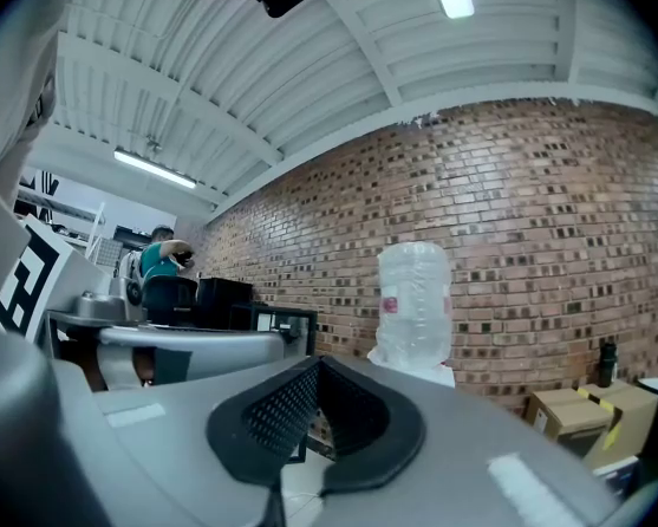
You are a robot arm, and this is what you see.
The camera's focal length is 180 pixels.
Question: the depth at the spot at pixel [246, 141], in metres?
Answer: 1.586

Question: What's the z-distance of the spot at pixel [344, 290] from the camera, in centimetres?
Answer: 106.5

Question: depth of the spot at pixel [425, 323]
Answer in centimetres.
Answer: 47.9

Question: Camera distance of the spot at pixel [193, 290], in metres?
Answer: 0.723

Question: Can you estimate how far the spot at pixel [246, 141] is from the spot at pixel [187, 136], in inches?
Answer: 32.2

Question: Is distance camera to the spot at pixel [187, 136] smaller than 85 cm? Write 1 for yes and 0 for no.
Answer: 0

